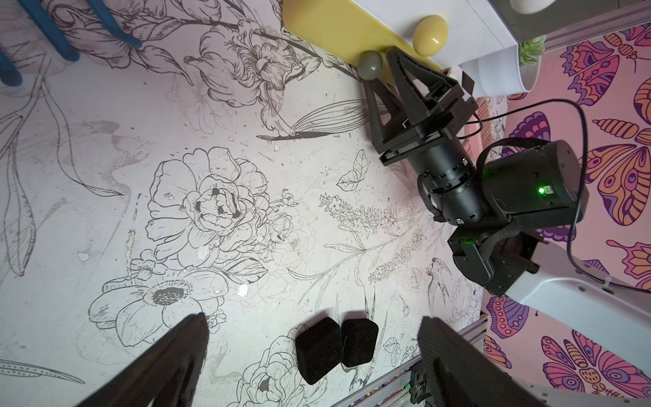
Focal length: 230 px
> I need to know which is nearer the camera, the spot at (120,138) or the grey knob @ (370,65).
The spot at (120,138)
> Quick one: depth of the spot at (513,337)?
Approximately 63.4 cm
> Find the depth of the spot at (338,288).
Approximately 31.7 cm
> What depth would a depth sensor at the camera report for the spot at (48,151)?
Approximately 15.2 cm
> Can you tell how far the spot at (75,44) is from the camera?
Approximately 15.5 cm
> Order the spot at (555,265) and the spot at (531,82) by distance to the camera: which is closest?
The spot at (555,265)
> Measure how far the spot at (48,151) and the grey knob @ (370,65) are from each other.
Approximately 28.1 cm
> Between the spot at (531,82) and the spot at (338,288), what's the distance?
Approximately 43.7 cm
